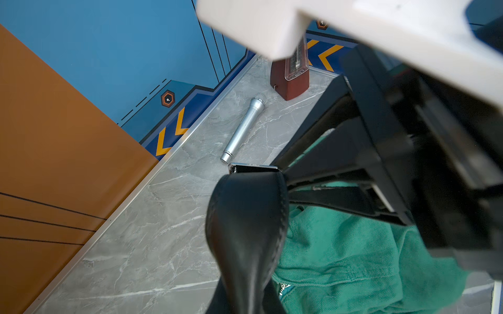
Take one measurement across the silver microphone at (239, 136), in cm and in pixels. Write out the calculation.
True size ≈ 23.3 cm
Endpoints: (225, 163), (263, 93)
Size in the image = sqrt((263 - 225)^2 + (163 - 93)^2) = 80 px
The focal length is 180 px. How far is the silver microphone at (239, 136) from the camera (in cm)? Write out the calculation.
Depth = focal length * true size / size in the image = 180 * 23.3 / 80 = 52.4 cm
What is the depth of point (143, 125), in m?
0.469
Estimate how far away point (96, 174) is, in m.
0.422
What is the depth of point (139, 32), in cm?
37.5
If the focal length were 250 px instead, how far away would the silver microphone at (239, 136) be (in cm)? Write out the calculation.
Depth = focal length * true size / size in the image = 250 * 23.3 / 80 = 72.8 cm
